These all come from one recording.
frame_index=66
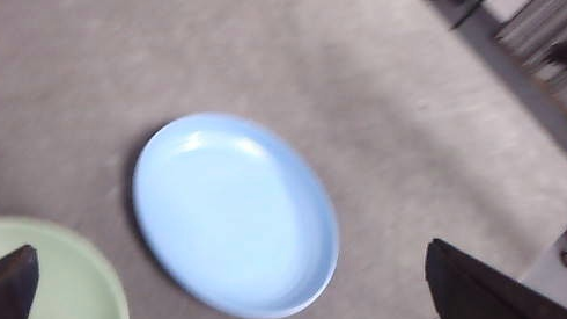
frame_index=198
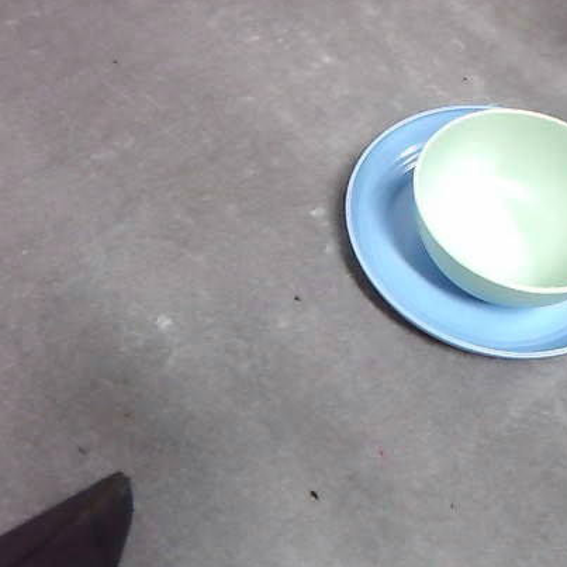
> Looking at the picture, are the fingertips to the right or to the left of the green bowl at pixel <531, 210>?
left
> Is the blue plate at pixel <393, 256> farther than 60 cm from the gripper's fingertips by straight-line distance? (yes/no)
no
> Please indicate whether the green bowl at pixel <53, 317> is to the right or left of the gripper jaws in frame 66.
left
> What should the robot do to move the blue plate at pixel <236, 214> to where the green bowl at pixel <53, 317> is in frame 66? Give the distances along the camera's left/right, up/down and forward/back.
left by 12.5 cm, down by 4.9 cm and back by 12.6 cm
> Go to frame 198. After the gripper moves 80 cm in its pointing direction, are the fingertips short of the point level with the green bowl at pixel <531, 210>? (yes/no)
no
